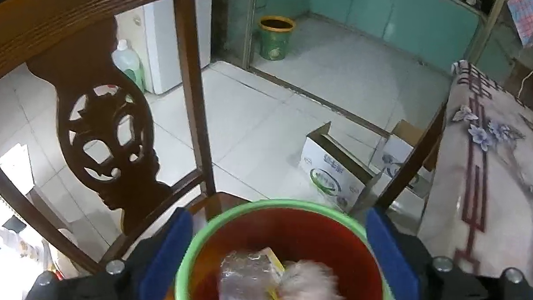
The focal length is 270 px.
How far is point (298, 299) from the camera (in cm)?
33.5
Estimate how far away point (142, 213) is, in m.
0.462
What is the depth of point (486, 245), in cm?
24.3
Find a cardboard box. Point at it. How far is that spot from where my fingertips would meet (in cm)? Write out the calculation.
Where the fingertips would meet: at (280, 209), depth ≈ 13.1 cm
Cardboard box: at (335, 171), depth ≈ 107.9 cm
Forward = object depth − fingertip depth = 107.9 − 13.1 = 94.8 cm
Right of the fingertips ≈ 21.8 cm
Down from the fingertips ≈ 9.6 cm
Distance = √(forward² + right² + down²) = √(94.8² + 21.8² + 9.6²) = 97.7 cm
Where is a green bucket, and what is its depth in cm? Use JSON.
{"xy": [276, 29], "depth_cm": 175.7}
